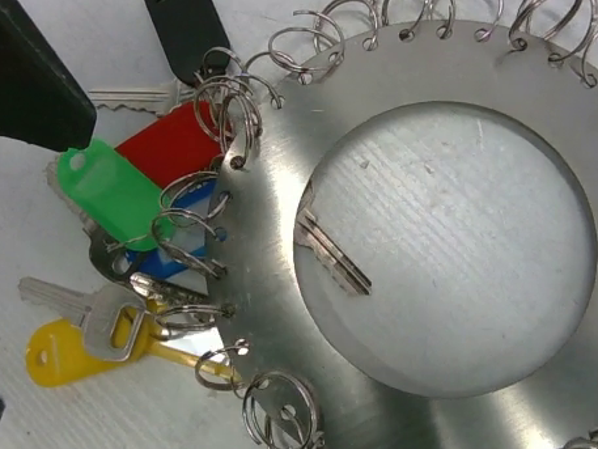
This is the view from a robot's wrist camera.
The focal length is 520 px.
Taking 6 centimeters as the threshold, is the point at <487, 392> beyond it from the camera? yep
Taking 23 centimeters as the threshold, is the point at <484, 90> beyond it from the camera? nope
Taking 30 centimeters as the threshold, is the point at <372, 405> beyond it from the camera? nope
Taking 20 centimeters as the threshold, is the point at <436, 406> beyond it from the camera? nope
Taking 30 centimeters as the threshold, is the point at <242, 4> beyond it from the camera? nope
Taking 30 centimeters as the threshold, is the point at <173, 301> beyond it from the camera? nope
